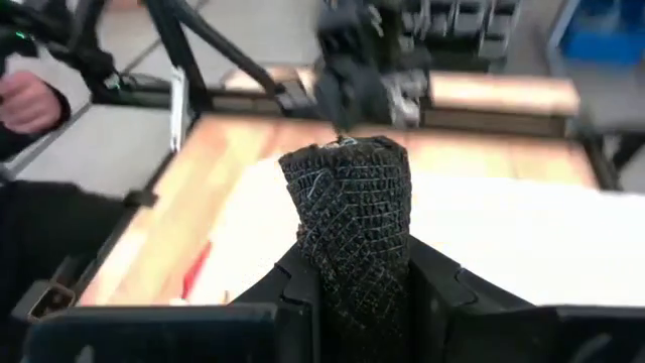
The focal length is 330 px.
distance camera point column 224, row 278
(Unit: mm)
257 millimetres
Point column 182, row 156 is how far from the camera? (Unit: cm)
62.0 centimetres
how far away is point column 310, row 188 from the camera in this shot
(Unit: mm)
79 millimetres
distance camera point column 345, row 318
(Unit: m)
0.079 metres
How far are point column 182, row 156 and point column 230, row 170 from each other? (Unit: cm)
11.1 centimetres
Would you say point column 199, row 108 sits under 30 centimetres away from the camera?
no
